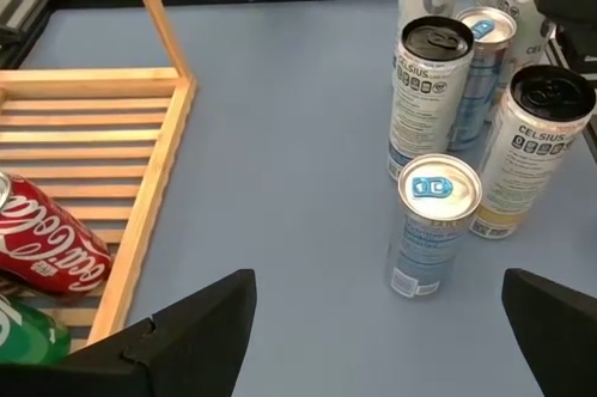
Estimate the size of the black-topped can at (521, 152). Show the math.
Physical span ≈ 15.1 cm
Edges: (478, 233), (566, 70)
Apparent span = √((566 - 478)² + (233 - 70)²) = 185 px
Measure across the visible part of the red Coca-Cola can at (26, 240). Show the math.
Physical span ≈ 6.0 cm
Edges: (14, 274), (44, 194)
Apparent span = √((44 - 14)² + (274 - 194)²) = 85 px
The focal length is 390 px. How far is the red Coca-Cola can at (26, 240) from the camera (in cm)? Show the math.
Depth = focal length · physical span / apparent span = 390 · 6.0 / 85 = 27.5 cm
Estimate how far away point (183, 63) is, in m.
0.46
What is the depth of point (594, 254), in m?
0.36
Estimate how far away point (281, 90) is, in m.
0.48
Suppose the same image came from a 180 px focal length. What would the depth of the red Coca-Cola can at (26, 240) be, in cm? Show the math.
Depth = focal length · physical span / apparent span = 180 · 6.0 / 85 = 12.7 cm
